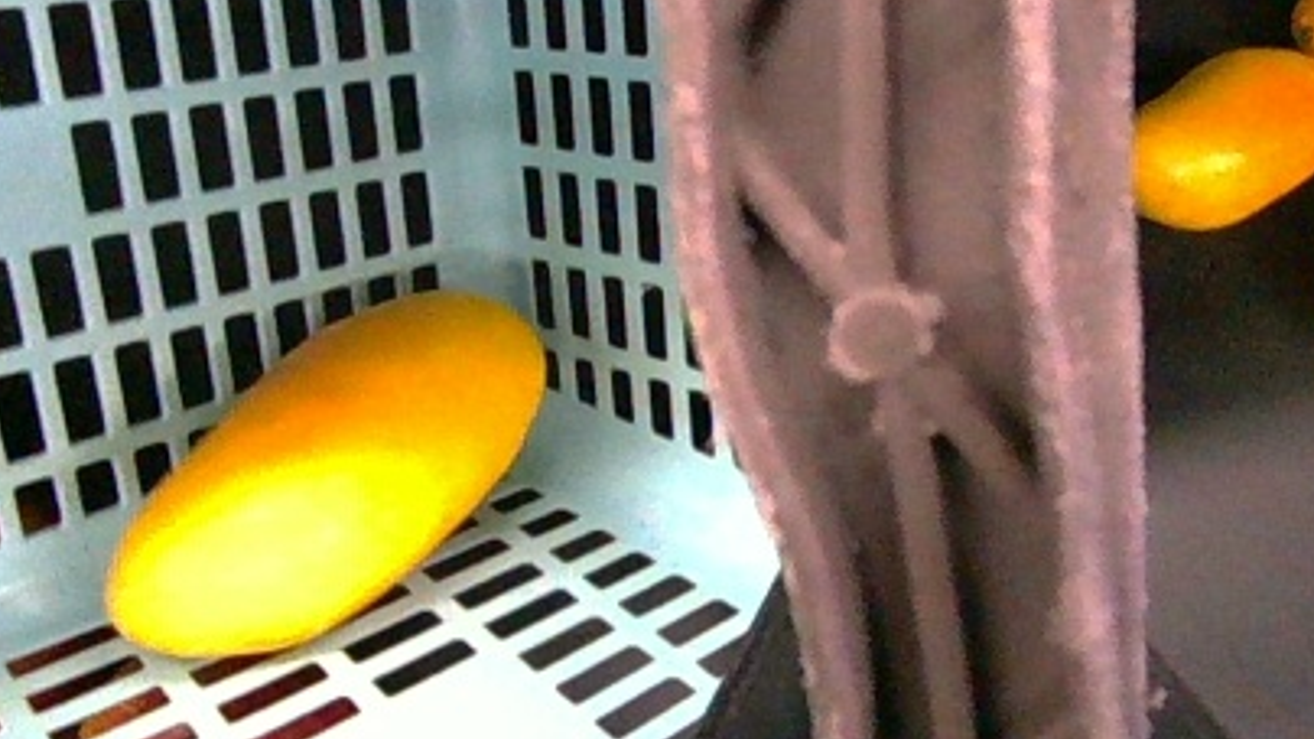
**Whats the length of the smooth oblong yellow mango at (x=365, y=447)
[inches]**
roughly 4.3 inches

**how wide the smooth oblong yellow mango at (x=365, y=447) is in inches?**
roughly 2.1 inches

